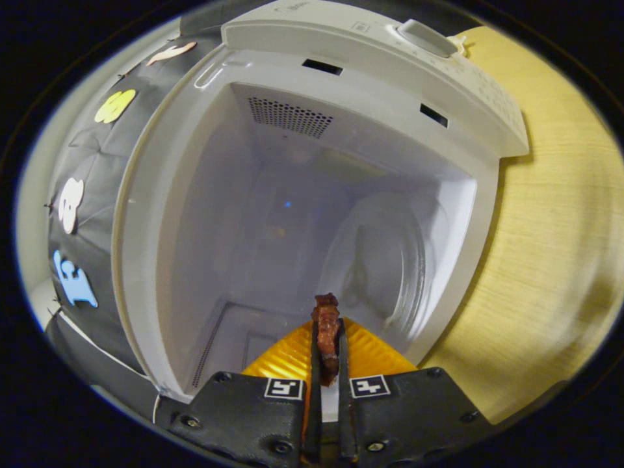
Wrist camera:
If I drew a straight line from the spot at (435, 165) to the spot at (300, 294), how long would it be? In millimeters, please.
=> 393 mm
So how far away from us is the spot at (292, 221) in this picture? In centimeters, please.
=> 41.3 cm
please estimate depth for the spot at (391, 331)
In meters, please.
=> 0.170 m
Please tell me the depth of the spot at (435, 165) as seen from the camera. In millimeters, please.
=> 126 mm
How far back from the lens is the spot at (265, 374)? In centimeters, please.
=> 7.1 cm
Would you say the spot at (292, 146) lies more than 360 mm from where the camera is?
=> no
